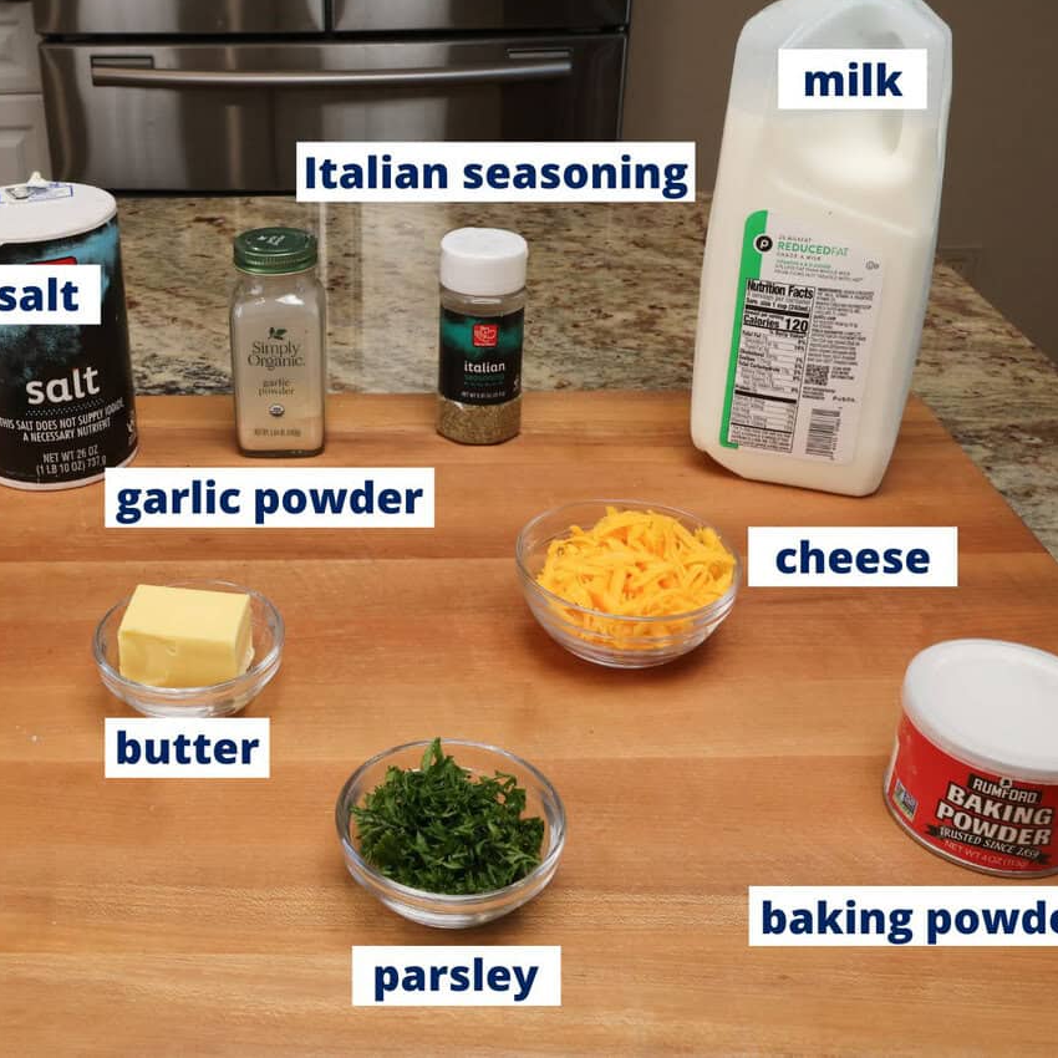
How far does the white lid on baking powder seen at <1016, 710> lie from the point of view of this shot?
approximately 66.6 centimeters
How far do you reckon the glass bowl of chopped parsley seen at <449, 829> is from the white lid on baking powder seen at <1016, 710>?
approximately 19.6 centimeters
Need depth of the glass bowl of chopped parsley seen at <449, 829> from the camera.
approximately 65.0 centimeters
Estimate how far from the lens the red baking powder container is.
approximately 64.6 centimeters
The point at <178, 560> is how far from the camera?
approximately 82.8 centimeters
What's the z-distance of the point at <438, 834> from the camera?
approximately 64.8 centimeters
